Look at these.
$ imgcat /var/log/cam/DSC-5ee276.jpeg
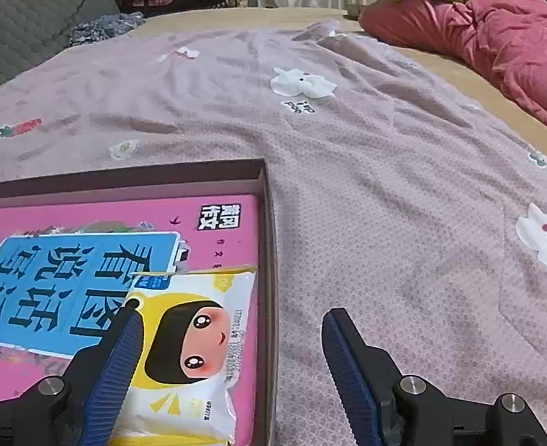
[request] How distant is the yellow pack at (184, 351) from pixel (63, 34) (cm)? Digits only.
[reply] 136.7
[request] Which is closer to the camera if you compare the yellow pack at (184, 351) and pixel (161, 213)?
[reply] yellow pack at (184, 351)
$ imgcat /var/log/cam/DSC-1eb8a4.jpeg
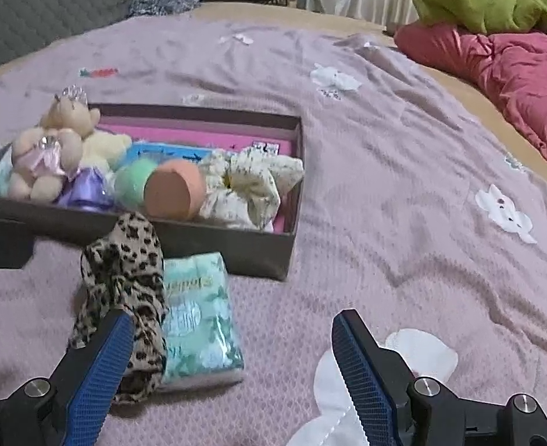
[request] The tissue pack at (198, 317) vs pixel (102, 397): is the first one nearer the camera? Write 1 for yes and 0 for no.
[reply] 0
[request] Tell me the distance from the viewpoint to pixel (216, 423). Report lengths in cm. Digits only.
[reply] 16.0
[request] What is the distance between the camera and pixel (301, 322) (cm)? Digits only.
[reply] 21.2
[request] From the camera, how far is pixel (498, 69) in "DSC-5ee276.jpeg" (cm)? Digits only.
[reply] 58.9
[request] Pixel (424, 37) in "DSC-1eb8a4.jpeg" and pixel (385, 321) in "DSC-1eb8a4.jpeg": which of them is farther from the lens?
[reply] pixel (424, 37) in "DSC-1eb8a4.jpeg"
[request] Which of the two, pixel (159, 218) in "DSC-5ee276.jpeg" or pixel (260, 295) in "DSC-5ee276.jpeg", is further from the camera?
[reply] pixel (159, 218) in "DSC-5ee276.jpeg"
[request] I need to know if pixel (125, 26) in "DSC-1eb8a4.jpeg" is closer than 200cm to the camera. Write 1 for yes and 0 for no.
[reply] 1
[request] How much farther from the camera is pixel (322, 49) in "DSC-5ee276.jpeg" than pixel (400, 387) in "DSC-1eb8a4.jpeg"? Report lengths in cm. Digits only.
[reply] 57.4
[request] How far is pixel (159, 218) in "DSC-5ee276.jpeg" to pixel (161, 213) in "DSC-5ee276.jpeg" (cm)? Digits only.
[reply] 0.6
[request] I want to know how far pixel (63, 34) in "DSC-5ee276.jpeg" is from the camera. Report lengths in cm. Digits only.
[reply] 103.1
